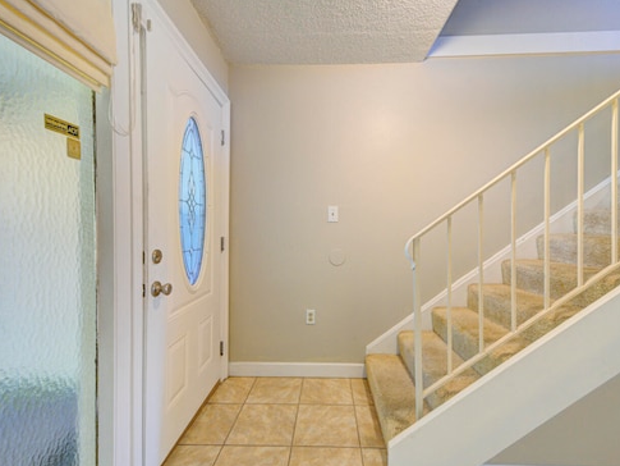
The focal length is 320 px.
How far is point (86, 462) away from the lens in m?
1.11

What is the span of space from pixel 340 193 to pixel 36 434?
1.92 metres

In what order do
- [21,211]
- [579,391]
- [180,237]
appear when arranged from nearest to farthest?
1. [21,211]
2. [579,391]
3. [180,237]

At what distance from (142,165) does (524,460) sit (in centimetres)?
204

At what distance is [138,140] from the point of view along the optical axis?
4.08 ft

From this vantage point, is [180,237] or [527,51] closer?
[180,237]

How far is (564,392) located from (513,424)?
0.76 feet

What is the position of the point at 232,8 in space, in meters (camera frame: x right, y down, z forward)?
(-0.42, -1.23, 1.74)

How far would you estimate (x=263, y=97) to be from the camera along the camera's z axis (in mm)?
2337

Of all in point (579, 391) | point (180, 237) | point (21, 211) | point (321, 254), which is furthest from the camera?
point (321, 254)

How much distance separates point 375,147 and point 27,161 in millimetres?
1921

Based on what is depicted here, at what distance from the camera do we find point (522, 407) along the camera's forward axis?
1222 millimetres

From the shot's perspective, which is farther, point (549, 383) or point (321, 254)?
point (321, 254)

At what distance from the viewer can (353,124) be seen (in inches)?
90.5

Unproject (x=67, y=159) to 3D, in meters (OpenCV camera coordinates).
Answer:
(-0.77, -0.24, 1.04)

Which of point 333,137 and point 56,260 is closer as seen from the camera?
point 56,260

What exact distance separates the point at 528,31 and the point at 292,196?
2.12 m

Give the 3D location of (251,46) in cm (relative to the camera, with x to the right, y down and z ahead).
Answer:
(-38, -123, 210)

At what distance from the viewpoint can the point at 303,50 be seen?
6.91 feet

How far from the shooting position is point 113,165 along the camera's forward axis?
1.12m

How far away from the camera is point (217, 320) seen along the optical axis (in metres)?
2.20

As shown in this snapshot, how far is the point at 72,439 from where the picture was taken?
3.51 ft

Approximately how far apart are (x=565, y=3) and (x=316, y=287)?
2758 mm
